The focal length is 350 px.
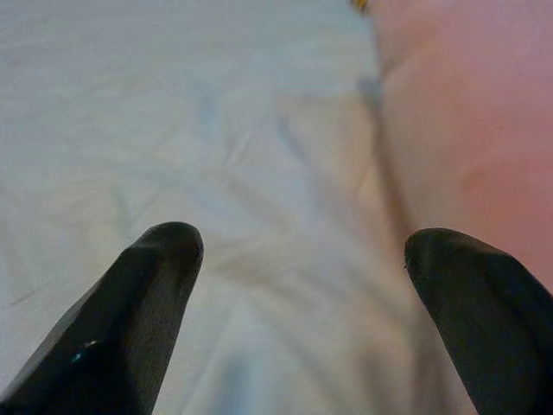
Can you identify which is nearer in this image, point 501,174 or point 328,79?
point 501,174

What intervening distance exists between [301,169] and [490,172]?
0.590 feet

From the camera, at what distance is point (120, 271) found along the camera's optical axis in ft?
0.233

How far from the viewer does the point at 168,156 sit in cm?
33.7

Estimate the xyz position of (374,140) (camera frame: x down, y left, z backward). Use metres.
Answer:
(-0.068, -0.097, -0.353)

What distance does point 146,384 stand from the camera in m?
0.068

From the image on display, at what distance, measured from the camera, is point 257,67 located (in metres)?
0.461

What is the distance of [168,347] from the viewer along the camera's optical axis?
0.081 m

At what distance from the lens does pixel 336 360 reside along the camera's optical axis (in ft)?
0.715

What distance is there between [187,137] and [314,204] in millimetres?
158

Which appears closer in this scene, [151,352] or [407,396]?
[151,352]

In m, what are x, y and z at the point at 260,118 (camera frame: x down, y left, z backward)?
(-0.097, 0.021, -0.379)

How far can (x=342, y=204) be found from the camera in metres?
0.291

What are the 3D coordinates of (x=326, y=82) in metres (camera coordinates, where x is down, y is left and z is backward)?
(-0.155, -0.058, -0.433)

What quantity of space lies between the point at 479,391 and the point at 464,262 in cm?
2.7

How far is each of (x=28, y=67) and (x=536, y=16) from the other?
55.4cm

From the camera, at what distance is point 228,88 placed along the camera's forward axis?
42.3 cm

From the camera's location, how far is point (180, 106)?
0.395m

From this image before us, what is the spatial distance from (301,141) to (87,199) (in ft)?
0.670

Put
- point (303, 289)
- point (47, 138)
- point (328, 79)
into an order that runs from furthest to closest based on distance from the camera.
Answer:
point (328, 79) → point (47, 138) → point (303, 289)

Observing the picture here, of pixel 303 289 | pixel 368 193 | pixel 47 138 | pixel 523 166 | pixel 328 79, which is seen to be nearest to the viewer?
pixel 523 166

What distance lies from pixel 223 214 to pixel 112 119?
19.4 cm

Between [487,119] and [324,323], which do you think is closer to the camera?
[487,119]
